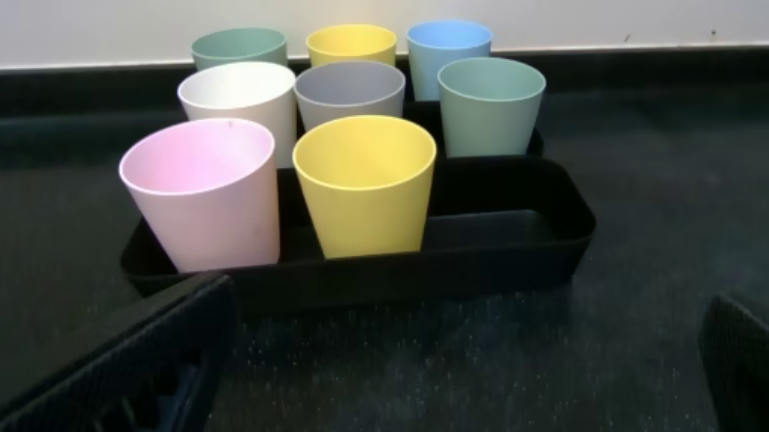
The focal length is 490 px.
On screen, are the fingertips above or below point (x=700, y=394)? above
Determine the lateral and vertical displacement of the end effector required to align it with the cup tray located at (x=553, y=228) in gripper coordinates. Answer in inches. 2.4 to the right, then 4.7 down
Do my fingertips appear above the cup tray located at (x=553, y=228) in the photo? no
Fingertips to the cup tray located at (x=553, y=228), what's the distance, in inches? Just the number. 10.0
